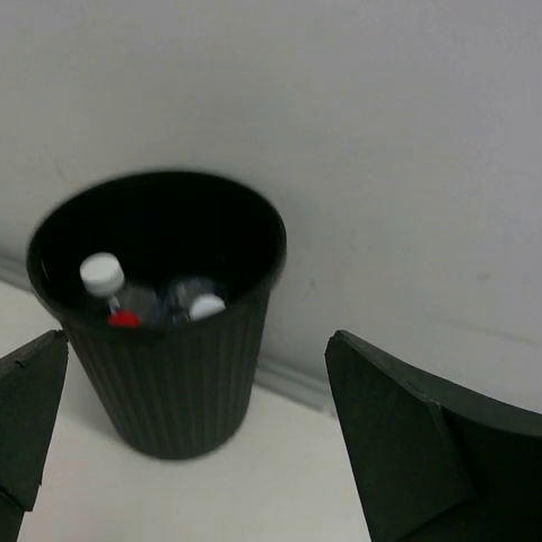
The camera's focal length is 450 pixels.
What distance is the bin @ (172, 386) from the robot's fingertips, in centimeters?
26.0
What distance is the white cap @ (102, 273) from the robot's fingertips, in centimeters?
29.4
